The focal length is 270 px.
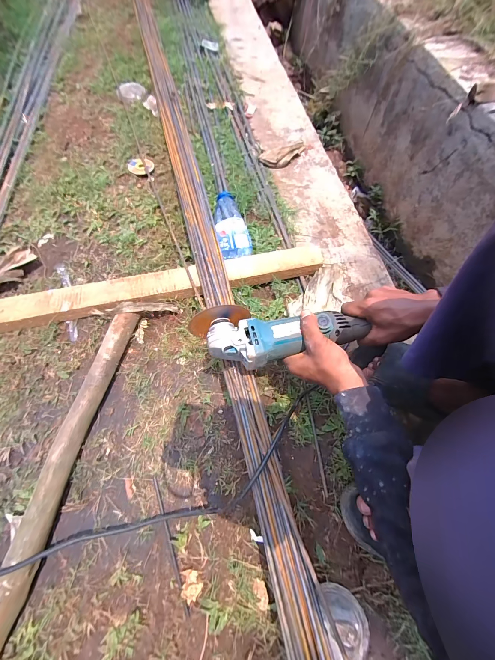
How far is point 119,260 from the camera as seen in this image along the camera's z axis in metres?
0.59

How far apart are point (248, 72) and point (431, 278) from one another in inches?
41.31

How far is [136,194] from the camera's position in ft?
2.21

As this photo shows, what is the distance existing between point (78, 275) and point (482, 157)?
50.14 inches

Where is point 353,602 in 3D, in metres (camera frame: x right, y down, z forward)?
(0.150, 0.388, 0.380)

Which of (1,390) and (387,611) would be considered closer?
(387,611)

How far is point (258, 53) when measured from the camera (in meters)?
1.01

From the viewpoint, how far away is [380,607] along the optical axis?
0.39 metres

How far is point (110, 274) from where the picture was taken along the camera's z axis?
57.8cm

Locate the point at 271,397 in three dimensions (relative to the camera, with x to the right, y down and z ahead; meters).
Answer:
(0.044, 0.125, 0.490)

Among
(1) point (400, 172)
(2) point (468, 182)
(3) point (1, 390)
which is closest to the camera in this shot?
(3) point (1, 390)

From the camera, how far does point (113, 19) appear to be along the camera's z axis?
1064mm

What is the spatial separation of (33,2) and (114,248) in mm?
1273

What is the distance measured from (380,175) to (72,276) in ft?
4.74

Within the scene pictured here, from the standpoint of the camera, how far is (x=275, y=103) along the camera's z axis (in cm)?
88.6

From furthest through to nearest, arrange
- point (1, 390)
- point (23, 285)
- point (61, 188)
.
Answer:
point (61, 188) > point (23, 285) > point (1, 390)

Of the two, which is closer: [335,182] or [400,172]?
[335,182]

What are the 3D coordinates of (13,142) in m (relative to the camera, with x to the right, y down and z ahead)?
(-0.640, -0.511, 0.730)

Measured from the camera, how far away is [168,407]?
471mm

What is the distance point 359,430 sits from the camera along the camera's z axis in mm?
319

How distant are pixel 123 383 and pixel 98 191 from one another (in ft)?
1.68

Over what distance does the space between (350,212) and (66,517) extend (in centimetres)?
84.5

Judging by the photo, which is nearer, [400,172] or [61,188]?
[61,188]
